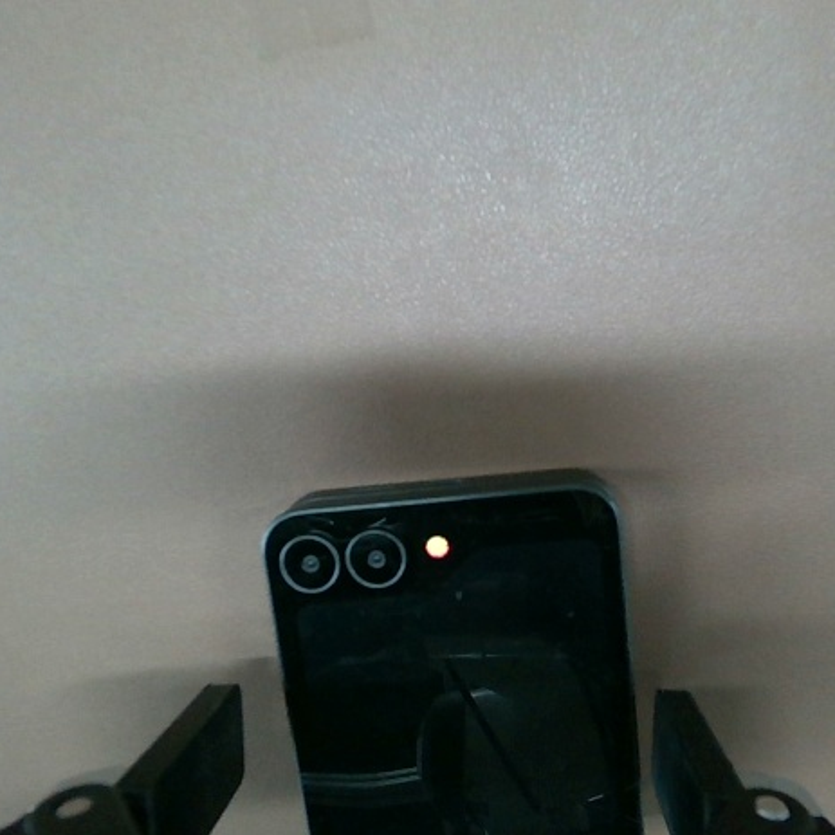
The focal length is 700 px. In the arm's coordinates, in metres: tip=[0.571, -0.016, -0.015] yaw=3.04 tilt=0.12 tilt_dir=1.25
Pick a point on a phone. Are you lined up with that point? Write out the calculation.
Phone: pixel (453, 630)
Spot straight below the gripper: (450, 705)
Offset right in the picture ≈ 0.005 m
Offset up in the picture ≈ 0.033 m
Picture right, in the arm's axes = (cos(yaw), sin(yaw)) = (cos(3.04), sin(3.04)) = (-0.995, 0.101)
Picture up, in the arm's axes = (-sin(yaw), cos(yaw)) = (-0.101, -0.995)
Move = offset right × picture right + offset up × picture up = 0.005 × (-0.995, 0.101) + 0.033 × (-0.101, -0.995) = (-0.008, -0.032) m
New position = tip + move = (0.571, -0.016) + (-0.008, -0.032) = (0.563, -0.048) m
Length of the move = √((-0.008)² + (-0.032)²) = 0.033 m
Lined up (within 0.02 m)? 0.033 ≥ 0.02, so no
